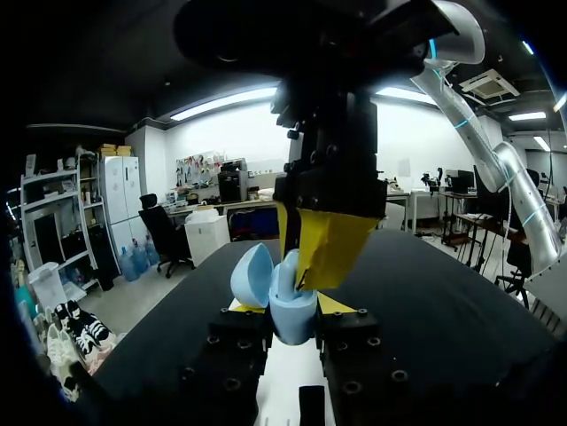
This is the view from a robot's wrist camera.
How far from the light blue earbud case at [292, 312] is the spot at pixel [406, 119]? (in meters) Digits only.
3.82
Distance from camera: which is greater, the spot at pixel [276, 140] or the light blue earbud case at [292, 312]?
spot at pixel [276, 140]
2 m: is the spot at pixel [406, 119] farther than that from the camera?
Yes.
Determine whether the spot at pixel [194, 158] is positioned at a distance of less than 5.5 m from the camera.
Yes.
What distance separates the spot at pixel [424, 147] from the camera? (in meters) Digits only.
2.69
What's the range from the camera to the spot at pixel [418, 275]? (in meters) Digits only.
0.33
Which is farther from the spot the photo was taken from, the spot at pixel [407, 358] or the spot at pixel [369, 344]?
spot at pixel [407, 358]
